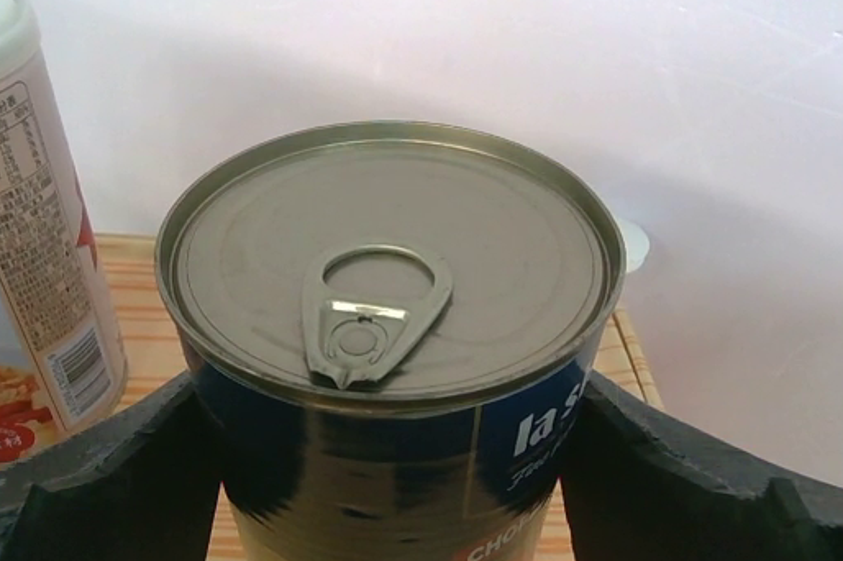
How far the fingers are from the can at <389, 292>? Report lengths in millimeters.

The gap is 61 mm.

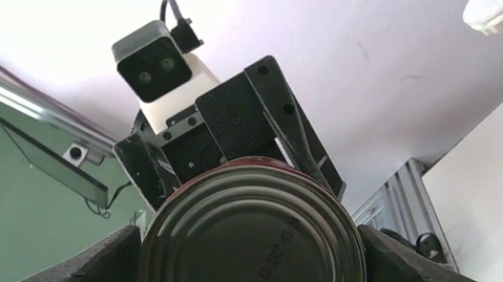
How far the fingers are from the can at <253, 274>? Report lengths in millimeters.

The gap is 26 mm.

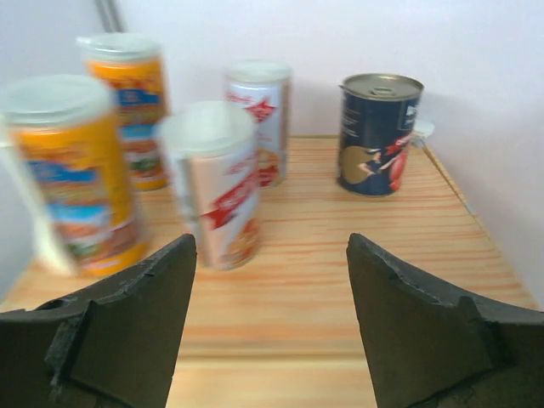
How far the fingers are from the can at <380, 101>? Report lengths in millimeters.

The gap is 203 mm.

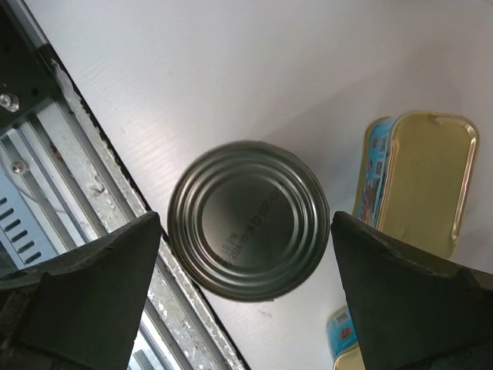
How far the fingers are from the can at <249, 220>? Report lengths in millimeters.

The gap is 14 mm.

